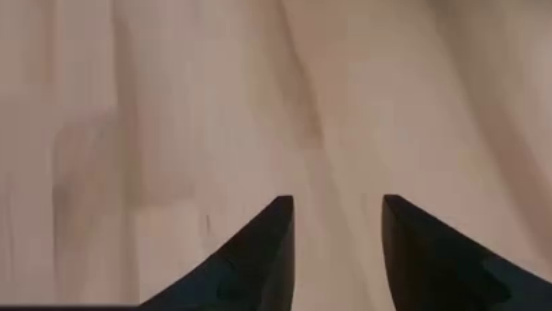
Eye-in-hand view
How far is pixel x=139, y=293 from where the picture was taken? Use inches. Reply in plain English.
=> Pixel x=139, y=293 appears at a camera distance of 11 inches.
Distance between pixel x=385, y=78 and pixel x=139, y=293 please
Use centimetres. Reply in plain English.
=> Going straight from pixel x=385, y=78 to pixel x=139, y=293 covers 22 centimetres.
